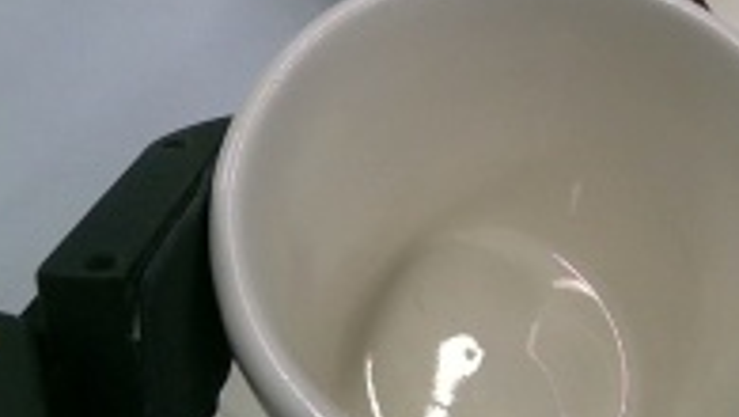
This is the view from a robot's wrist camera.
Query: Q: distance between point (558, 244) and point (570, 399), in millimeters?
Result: 24 millimeters
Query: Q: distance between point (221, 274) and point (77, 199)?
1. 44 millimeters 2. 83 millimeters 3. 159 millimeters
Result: 3
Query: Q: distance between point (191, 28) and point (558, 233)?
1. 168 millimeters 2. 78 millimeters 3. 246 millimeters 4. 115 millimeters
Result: 1
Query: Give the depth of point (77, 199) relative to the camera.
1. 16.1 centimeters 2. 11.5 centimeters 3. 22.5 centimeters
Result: 3
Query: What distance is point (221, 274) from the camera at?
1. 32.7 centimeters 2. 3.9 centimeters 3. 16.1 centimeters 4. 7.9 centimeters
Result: 4
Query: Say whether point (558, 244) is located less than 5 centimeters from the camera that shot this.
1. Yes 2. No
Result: 2
